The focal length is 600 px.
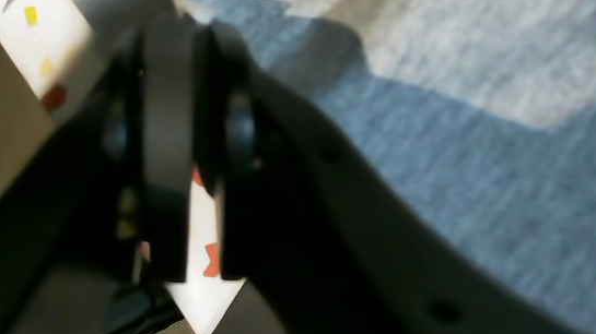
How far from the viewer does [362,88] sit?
0.170 metres

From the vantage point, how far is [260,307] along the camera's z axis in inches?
7.94

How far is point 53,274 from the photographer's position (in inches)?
2.54

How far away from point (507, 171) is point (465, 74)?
0.092 ft

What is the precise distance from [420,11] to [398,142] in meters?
0.036

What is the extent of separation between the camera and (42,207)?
0.070 metres

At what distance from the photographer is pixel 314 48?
6.90 inches

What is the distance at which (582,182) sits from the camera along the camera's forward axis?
0.169 metres

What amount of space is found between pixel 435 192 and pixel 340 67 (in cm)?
4.2

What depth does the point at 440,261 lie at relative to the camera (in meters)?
0.068

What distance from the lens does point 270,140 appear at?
0.089 meters

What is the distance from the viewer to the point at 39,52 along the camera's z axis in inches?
8.52

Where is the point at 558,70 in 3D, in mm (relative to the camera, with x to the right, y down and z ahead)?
(65, -26, 164)

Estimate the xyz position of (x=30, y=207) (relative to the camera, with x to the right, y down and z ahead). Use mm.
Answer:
(-32, 5, 70)

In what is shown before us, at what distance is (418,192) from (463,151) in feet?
0.053

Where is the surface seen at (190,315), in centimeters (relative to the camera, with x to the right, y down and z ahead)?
(-3.7, 5.0, 20.9)
